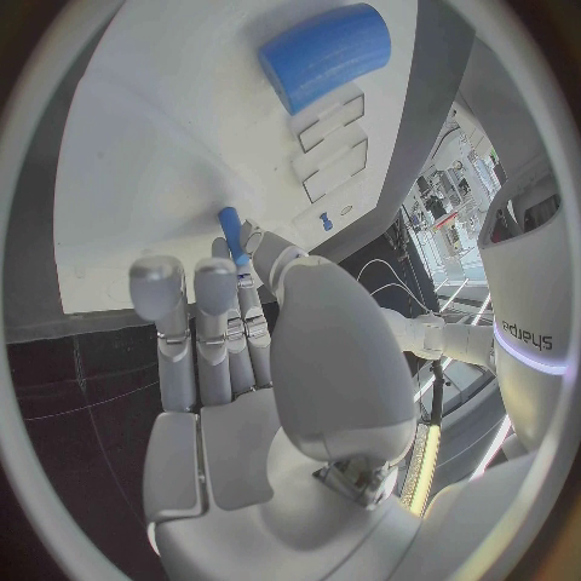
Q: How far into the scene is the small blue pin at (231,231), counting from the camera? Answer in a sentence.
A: Relative to the camera, the small blue pin at (231,231) sits at a depth of 13 cm.
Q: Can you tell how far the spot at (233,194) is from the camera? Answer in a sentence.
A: The camera sees the spot at (233,194) at a depth of 13 cm.
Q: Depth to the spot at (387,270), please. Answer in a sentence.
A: Along the camera's viewing axis, the spot at (387,270) is 67 cm out.
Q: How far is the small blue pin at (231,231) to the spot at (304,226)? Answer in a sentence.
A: Between the small blue pin at (231,231) and the spot at (304,226), the distance is 14 cm.
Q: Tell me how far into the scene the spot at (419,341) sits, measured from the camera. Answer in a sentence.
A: The distance from the camera to the spot at (419,341) is 39 cm.
